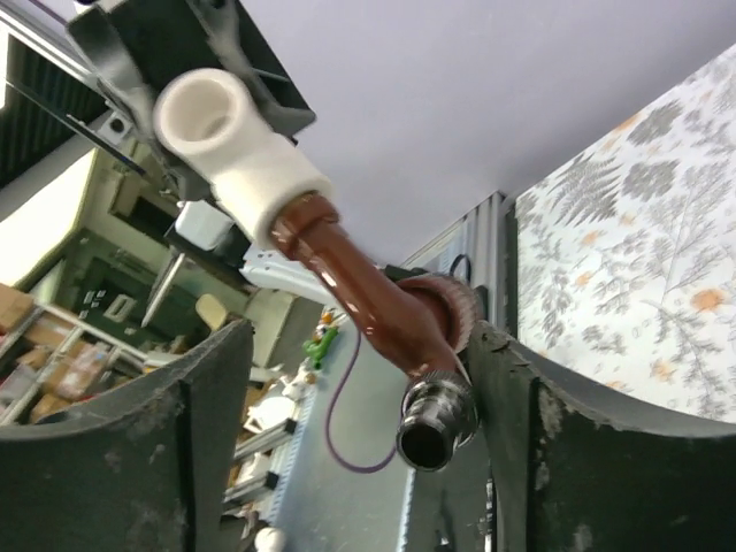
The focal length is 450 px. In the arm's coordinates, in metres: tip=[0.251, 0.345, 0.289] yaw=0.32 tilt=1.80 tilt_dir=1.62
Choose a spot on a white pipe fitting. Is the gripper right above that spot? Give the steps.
White pipe fitting: pixel (208, 121)
Where the gripper would land: (373, 340)
Gap right in the picture ≈ 0.007 m, after correcting for the viewing angle (in raw pixels, the point is left of the landing spot)
Gap up in the picture ≈ 0.053 m
Picture right, in the arm's axes = (cos(yaw), sin(yaw)) = (cos(0.32), sin(0.32)) = (0.949, 0.315)
Picture up, in the arm's axes = (-sin(yaw), cos(yaw)) = (-0.315, 0.949)
Move = gap right × picture right + gap up × picture up = 0.007 × (0.949, 0.315) + 0.053 × (-0.315, 0.949) = (-0.010, 0.053) m
Goal = tip + move = (0.251, 0.345) + (-0.010, 0.053) = (0.241, 0.398) m
Length of the move = √((-0.010)² + 0.053²) = 0.054 m
Lined up (within 0.02 m)? 0.054 ≥ 0.02, so no
